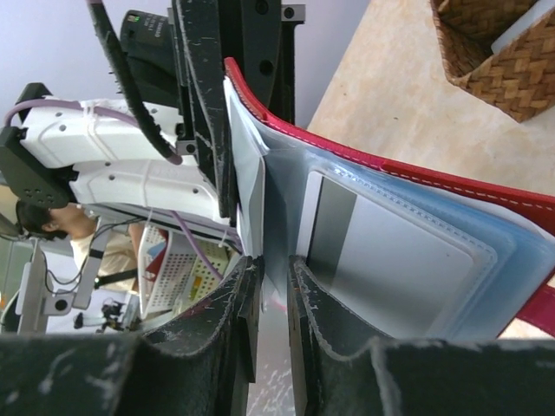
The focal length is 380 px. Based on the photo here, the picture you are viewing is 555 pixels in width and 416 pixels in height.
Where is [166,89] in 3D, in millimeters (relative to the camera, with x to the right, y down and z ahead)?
(-90, -96, 303)

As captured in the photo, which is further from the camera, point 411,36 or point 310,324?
point 411,36

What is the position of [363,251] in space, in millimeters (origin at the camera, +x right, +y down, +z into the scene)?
(30, 15, 132)

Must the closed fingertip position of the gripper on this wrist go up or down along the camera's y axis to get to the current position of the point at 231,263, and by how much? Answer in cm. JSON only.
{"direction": "down", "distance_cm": 11.4}

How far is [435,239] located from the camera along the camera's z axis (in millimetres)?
116

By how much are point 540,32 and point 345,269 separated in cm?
21.2

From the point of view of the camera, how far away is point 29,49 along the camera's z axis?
0.632 metres

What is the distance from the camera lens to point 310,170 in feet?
0.430

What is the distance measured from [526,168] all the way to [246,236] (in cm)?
24.6

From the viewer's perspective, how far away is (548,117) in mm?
285

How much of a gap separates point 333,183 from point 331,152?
1.0cm

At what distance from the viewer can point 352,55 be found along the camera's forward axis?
2.106 ft

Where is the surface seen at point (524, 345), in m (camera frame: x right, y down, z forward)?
(0.023, 0.013, 0.034)

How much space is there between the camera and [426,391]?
31mm

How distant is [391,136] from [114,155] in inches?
12.78

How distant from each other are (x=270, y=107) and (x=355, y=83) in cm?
43.1

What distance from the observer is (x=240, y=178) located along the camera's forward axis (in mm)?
168

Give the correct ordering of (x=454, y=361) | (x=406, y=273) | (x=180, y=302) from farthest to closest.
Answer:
(x=180, y=302), (x=406, y=273), (x=454, y=361)

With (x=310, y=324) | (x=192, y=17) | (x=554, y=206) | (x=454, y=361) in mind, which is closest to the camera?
(x=454, y=361)

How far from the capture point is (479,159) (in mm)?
335

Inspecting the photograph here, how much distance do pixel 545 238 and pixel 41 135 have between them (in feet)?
1.386

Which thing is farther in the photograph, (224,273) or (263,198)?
(224,273)

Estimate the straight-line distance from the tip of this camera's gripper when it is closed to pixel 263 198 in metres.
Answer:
0.026

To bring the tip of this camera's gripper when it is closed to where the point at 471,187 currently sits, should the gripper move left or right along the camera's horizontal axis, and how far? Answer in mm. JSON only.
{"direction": "right", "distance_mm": 60}

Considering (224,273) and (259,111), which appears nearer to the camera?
(259,111)

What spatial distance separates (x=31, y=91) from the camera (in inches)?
15.74

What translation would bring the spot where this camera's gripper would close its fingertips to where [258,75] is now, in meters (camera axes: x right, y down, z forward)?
(-0.008, -0.093, 0.053)
